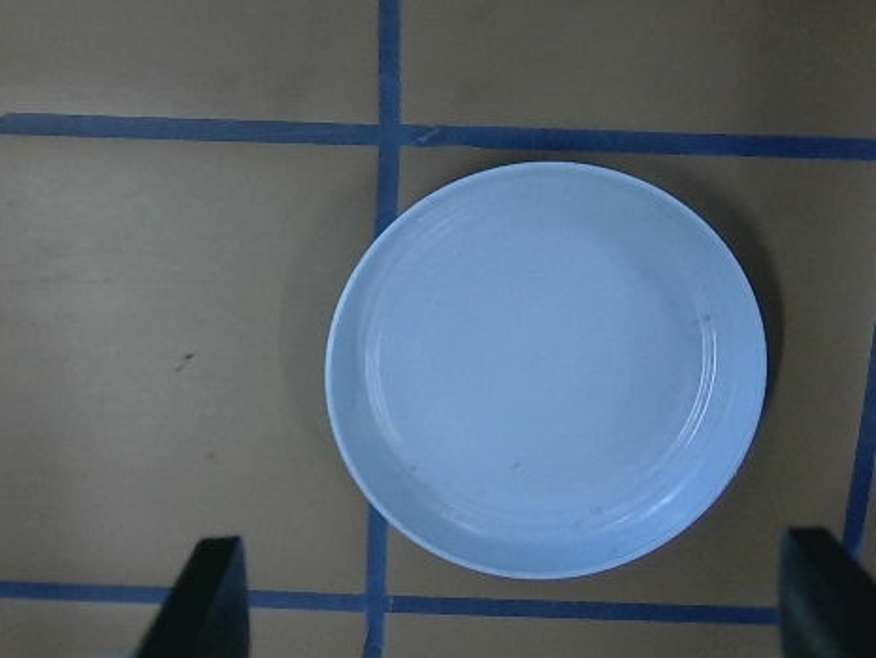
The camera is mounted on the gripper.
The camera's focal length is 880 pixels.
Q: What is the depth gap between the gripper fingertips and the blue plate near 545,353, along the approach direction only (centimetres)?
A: 26.0
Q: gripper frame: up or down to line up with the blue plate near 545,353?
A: down
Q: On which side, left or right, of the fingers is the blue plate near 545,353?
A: right
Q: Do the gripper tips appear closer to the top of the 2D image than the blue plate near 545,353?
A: no
